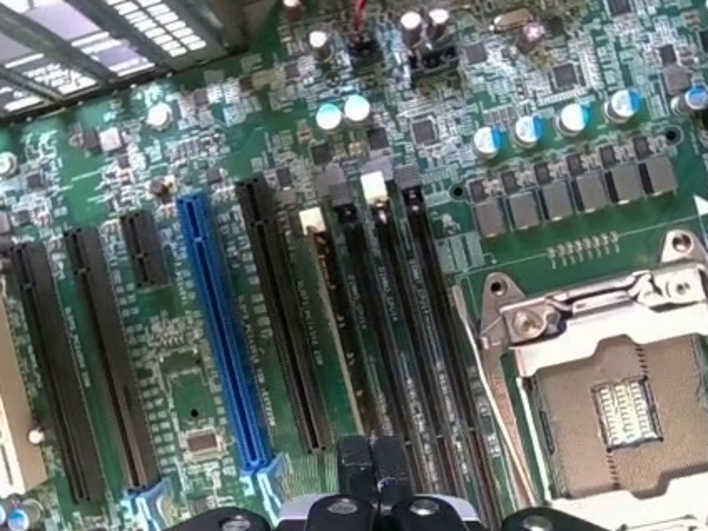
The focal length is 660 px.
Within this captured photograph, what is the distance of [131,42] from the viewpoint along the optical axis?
7.32 inches

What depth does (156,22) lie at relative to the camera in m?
0.177

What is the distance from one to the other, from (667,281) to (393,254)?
8.2cm

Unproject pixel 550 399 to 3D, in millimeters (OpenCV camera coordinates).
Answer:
(61, 42, 206)

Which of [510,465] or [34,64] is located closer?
[34,64]

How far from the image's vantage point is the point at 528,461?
0.207 meters

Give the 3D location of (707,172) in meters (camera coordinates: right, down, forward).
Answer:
(0.107, -0.028, 0.205)

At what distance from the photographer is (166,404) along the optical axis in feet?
0.720

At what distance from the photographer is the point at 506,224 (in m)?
0.208

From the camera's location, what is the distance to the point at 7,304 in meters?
0.222

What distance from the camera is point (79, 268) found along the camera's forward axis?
21.0cm

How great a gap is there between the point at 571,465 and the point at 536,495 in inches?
0.56

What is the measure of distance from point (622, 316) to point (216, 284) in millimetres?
124

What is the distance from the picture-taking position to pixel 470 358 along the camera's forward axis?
0.209m

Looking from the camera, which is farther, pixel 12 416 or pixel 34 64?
pixel 12 416

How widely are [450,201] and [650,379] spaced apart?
0.082 meters

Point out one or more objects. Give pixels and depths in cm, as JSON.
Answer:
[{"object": "empty CPU socket", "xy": [620, 404], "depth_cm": 20.6}]
